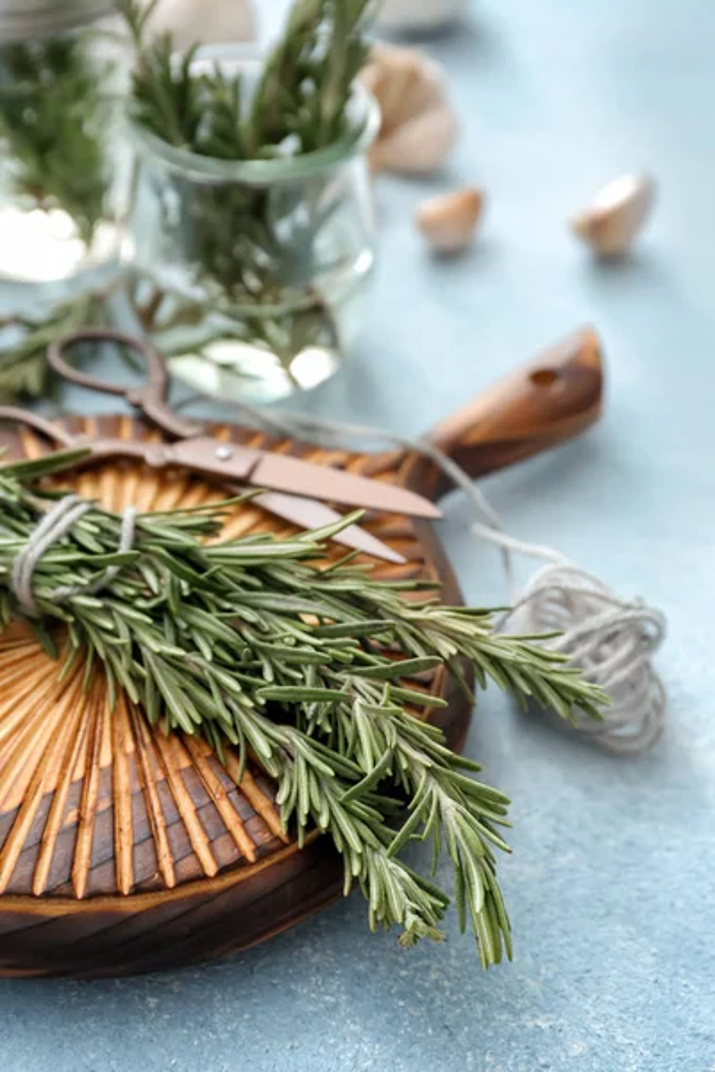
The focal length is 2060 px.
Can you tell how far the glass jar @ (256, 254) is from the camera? approximately 67.5 cm
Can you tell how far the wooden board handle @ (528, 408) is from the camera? approximately 66.2 cm
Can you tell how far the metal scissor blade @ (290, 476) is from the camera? approximately 60.8 cm
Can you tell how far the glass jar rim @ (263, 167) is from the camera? approximately 65.0 cm
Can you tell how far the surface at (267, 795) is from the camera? approximately 54.2 cm
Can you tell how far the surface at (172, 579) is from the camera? approximately 55.2 cm
